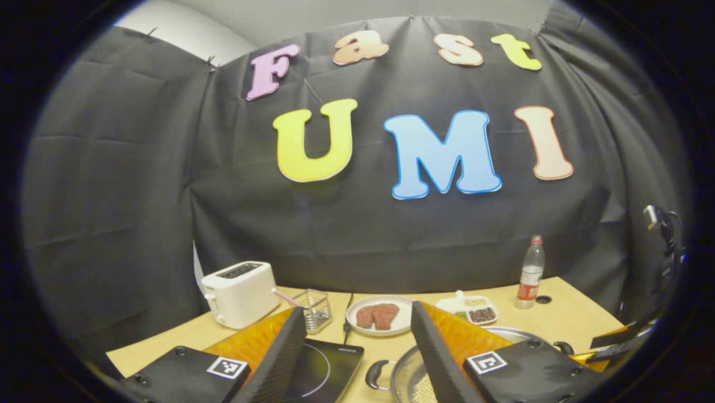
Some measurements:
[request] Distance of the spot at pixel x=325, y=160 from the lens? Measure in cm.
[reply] ~81.3 centimeters
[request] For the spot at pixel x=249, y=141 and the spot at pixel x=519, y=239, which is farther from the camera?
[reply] the spot at pixel x=249, y=141
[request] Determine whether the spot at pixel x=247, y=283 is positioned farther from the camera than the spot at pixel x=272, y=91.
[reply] no
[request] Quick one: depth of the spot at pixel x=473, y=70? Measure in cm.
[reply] ~69.1 centimeters
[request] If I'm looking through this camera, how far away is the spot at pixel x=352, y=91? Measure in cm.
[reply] ~80.6 centimeters
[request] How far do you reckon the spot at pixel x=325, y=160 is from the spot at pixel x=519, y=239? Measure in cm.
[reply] ~77.8 centimeters
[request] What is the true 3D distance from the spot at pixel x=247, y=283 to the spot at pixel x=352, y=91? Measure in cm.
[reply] ~85.7 centimeters
